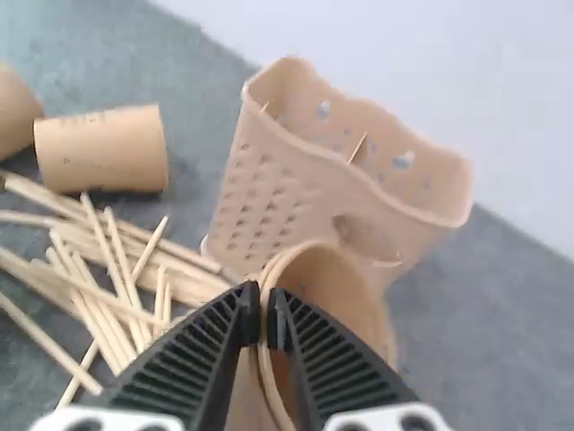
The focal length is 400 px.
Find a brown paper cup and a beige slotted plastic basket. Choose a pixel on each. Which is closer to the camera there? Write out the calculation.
Brown paper cup: pixel (108, 150), depth ≈ 31.5 cm
Beige slotted plastic basket: pixel (326, 166), depth ≈ 22.8 cm
Compare the depths: 22.8 < 31.5
Answer: beige slotted plastic basket
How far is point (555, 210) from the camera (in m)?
0.518
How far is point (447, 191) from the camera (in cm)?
27.8
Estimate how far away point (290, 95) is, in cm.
30.0
